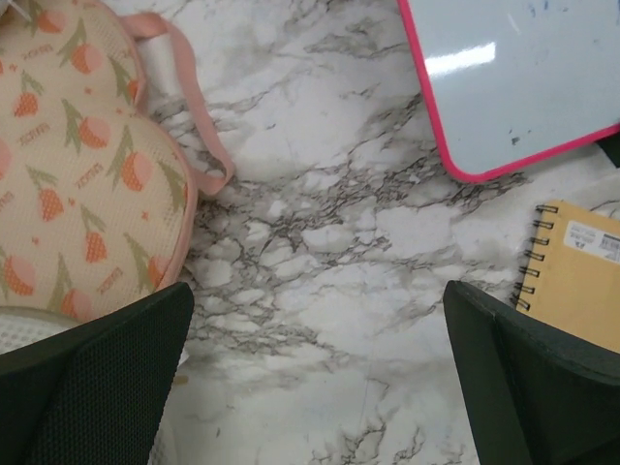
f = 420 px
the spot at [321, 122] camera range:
35.2 cm
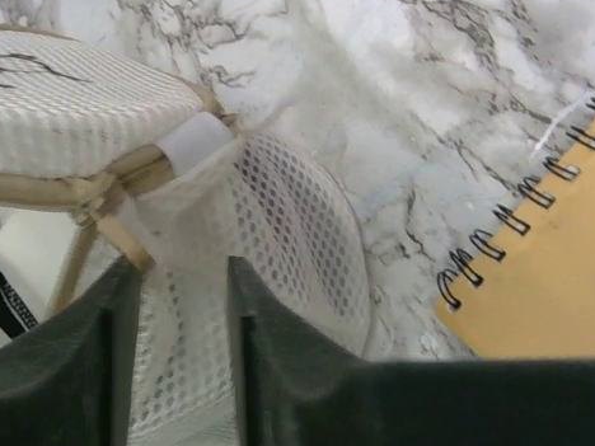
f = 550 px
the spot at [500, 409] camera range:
3.5 cm
